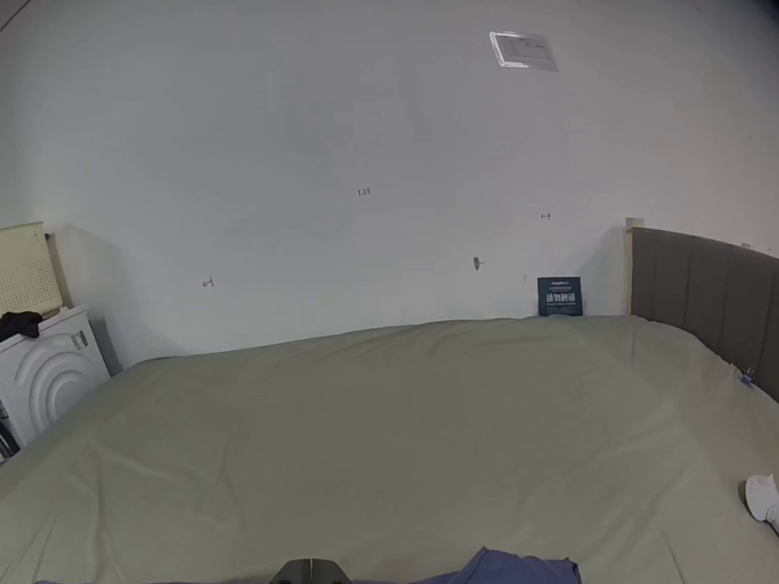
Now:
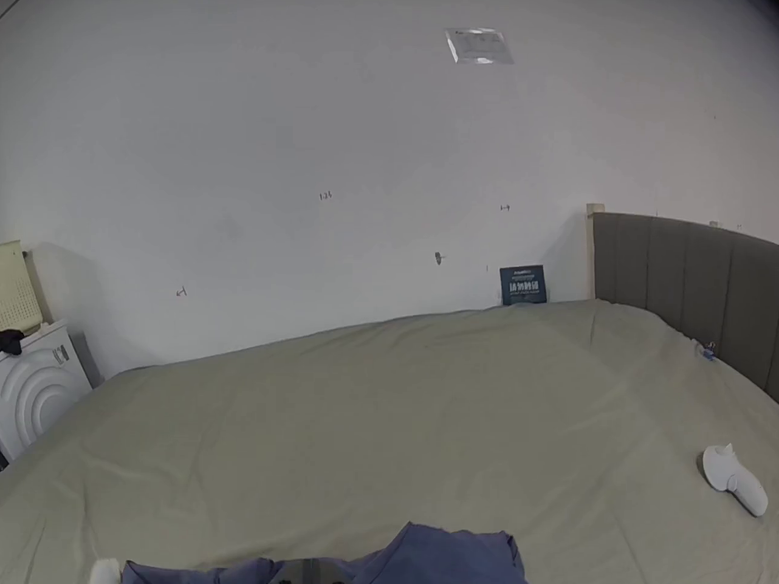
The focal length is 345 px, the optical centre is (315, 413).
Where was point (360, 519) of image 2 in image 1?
[411, 538]
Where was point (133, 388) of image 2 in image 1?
[154, 379]
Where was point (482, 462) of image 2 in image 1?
[536, 481]
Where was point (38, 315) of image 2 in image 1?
[58, 299]
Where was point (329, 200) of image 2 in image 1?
[367, 197]
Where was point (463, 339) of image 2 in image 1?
[504, 348]
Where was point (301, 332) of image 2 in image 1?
[331, 331]
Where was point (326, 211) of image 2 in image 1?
[364, 207]
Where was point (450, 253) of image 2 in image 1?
[486, 260]
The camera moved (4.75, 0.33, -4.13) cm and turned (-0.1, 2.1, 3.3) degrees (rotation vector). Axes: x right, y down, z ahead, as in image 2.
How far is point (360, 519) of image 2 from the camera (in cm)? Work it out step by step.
In image 1: (411, 538)
Lens distortion: too large to triangulate
Estimated depth: about 40.7 cm
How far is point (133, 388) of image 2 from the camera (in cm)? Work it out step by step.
In image 1: (154, 379)
Lens distortion: too large to triangulate
Estimated depth: about 112.4 cm
